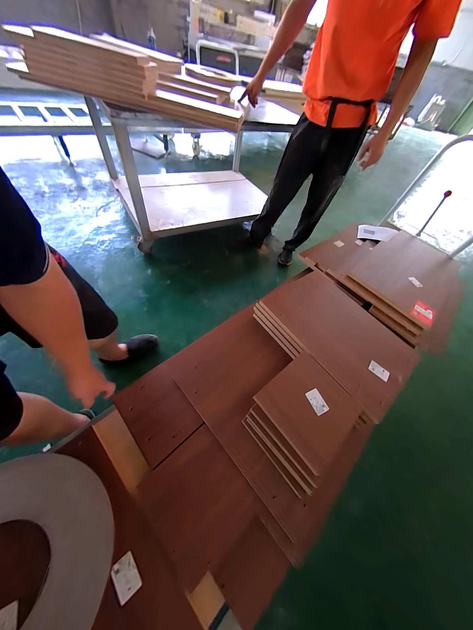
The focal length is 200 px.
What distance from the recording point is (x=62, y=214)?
141.9 centimetres

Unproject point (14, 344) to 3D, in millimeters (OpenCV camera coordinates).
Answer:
(-992, 131, 886)

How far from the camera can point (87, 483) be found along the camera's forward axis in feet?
1.451

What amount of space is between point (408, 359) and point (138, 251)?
1498mm

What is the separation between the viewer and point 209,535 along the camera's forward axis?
41.9 cm

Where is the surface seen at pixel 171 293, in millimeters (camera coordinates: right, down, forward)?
(-390, -129, 1192)

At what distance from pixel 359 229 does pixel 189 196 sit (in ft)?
4.095

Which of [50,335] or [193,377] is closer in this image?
[50,335]

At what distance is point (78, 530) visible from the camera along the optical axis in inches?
15.93

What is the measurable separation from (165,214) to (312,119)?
970mm

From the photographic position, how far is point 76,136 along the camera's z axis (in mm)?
1729

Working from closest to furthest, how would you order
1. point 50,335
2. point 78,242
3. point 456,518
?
point 50,335 → point 456,518 → point 78,242

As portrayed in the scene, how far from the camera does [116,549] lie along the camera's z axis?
40.0cm

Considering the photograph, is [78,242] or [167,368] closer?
[167,368]

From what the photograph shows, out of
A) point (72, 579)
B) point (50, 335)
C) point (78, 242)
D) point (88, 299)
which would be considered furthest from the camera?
point (78, 242)

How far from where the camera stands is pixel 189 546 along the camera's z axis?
1.346 feet

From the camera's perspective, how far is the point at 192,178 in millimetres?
1708

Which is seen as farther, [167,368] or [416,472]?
[416,472]

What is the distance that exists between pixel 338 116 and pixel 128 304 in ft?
4.476

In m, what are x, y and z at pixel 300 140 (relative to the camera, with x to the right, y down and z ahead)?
(0.336, -0.915, 1.042)

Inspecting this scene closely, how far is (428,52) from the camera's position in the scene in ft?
2.414

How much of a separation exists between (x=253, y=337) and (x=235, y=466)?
0.377 metres

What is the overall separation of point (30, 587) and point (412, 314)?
124.3 cm
